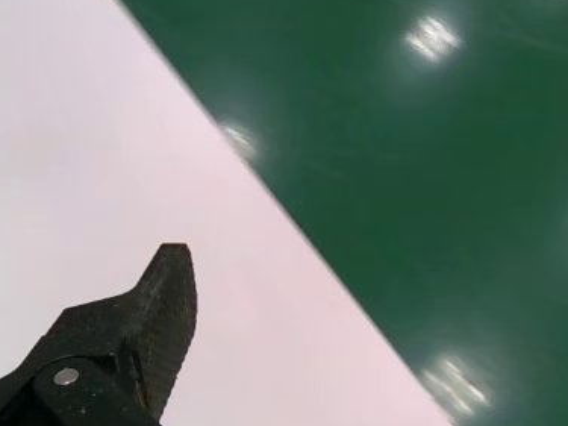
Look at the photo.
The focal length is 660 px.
Need depth of the spot at (134, 78) from the camera. [cm]
about 53.1 centimeters
Give me the direct distance from the spot at (427, 322) to the spot at (423, 94). [cm]
about 20.5 centimeters
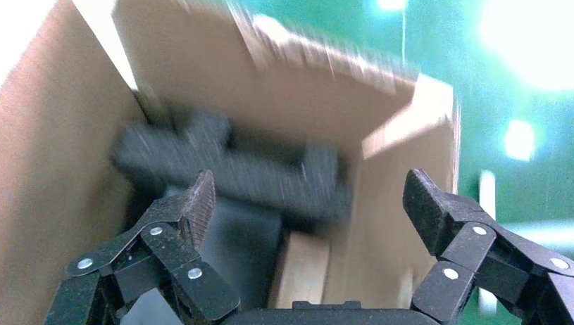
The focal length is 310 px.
Need depth of the spot at (346, 58) from the camera. [cm]
about 24.0 centimeters
Give me the direct distance from the spot at (14, 224) to the spot at (96, 114). [cm]
about 10.9 centimeters
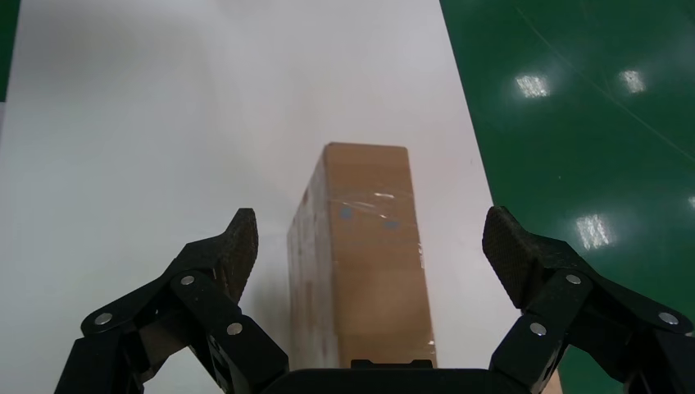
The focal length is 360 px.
Need depth of the spot at (128, 329) from the camera. [cm]
about 8.4 centimeters
Give me the direct distance from the spot at (128, 329) to the spot at (46, 198). [cm]
about 33.9 centimeters
